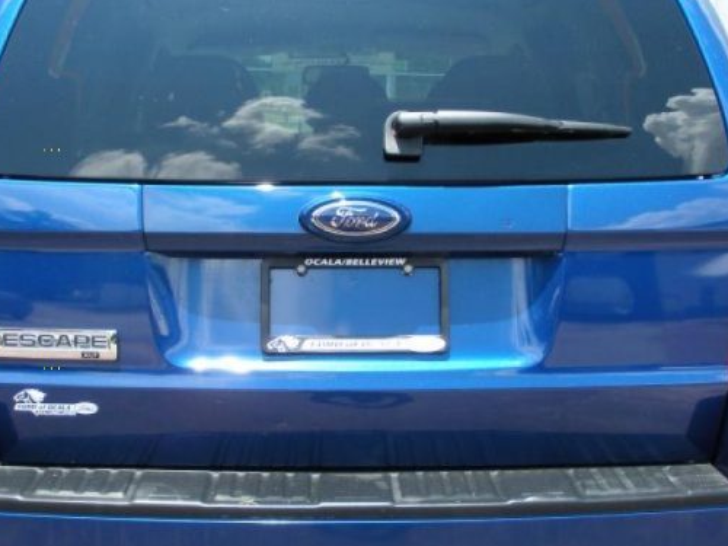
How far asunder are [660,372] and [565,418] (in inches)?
9.0

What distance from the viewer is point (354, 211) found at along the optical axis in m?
2.18

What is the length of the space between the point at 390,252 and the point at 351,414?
353 mm

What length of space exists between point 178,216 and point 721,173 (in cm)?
117

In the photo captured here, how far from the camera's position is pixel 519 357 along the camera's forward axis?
2271 mm

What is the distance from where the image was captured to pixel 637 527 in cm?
220

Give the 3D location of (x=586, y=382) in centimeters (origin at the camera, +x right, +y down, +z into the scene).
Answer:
(47, 23, 227)

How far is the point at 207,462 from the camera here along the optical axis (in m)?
2.26

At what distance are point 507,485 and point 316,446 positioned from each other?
411 mm

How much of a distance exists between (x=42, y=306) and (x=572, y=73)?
4.12 ft

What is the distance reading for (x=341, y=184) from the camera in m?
2.21

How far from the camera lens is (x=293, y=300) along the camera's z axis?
2.23m

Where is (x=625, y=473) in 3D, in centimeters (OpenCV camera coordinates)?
(56, 43, 228)

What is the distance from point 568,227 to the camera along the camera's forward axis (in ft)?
7.28

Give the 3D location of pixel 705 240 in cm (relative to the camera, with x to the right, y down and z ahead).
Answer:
(73, -7, 228)

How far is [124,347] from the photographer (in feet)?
7.27

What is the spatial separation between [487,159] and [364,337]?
17.8 inches

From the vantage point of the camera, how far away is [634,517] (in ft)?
7.20
